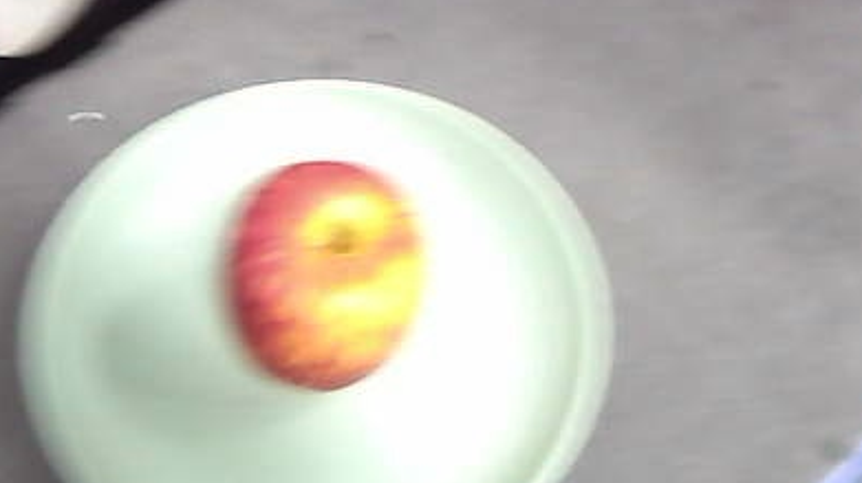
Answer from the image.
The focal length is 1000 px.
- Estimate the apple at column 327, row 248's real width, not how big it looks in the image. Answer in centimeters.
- 6.4 centimeters
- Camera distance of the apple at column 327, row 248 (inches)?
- 12.7 inches
